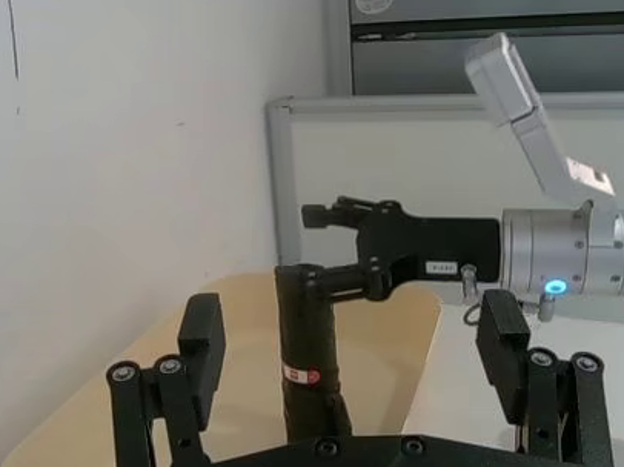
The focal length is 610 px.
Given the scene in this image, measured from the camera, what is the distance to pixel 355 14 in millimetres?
1247

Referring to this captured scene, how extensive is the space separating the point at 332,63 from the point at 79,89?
0.713 m

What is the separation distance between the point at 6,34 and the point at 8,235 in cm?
15.1

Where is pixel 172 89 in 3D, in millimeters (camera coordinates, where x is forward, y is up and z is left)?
(676, 156, 151)

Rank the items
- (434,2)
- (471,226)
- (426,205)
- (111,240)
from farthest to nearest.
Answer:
(434,2) > (426,205) > (111,240) > (471,226)

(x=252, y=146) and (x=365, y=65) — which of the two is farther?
(x=365, y=65)

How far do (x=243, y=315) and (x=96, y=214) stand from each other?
231mm

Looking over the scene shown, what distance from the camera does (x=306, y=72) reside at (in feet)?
3.541

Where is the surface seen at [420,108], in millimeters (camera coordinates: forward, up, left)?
(835, 172, -150)

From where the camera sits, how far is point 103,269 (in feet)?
1.956

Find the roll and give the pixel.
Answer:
[311,347]

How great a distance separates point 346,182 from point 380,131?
0.091 m

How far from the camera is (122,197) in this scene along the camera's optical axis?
61.1 centimetres

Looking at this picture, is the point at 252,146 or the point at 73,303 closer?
the point at 73,303

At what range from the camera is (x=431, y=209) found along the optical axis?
2.862 ft

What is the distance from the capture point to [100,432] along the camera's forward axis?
0.530m

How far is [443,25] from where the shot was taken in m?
1.209

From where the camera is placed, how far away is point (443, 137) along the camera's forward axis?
2.749ft
